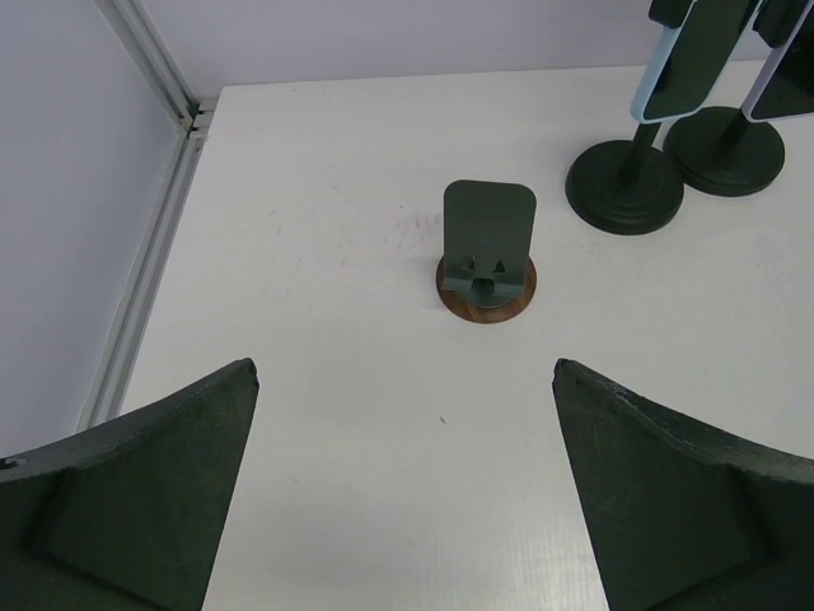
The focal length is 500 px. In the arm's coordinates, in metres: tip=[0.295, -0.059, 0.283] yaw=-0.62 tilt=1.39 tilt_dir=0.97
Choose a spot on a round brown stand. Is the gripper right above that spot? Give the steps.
Round brown stand: pixel (464, 311)
Spot straight below the gripper: (448, 502)
Gap right in the picture: about 0.022 m
Gap up in the picture: about 0.165 m
Picture right, in the arm's axes = (cos(yaw), sin(yaw)) = (cos(-0.62), sin(-0.62)) = (0.814, -0.581)
Picture up, in the arm's axes = (-sin(yaw), cos(yaw)) = (0.581, 0.814)
Move = gap right * picture right + gap up * picture up = 0.022 * (0.814, -0.581) + 0.165 * (0.581, 0.814) = (0.114, 0.122) m
Target = tip + move = (0.295, -0.059) + (0.114, 0.122) = (0.409, 0.063) m
Length of the move = sqrt(0.114^2 + 0.122^2) = 0.167 m
Lined up (within 0.02 m)? 0.167 >= 0.02, so no
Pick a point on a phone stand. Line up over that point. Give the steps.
Phone stand: pixel (623, 183)
Spot straight below the gripper: (448, 502)
Gap right in the picture: about 0.185 m
Gap up in the picture: about 0.290 m
Picture right, in the arm's axes = (cos(yaw), sin(yaw)) = (cos(-0.62), sin(-0.62)) = (0.814, -0.581)
Picture up, in the arm's axes = (-sin(yaw), cos(yaw)) = (0.581, 0.814)
Move = gap right * picture right + gap up * picture up = 0.185 * (0.814, -0.581) + 0.290 * (0.581, 0.814) = (0.319, 0.129) m
Target = tip + move = (0.295, -0.059) + (0.319, 0.129) = (0.614, 0.070) m
Length of the move = sqrt(0.319^2 + 0.129^2) = 0.344 m
Lined up already (within 0.02 m)? 0.344 >= 0.02, so no
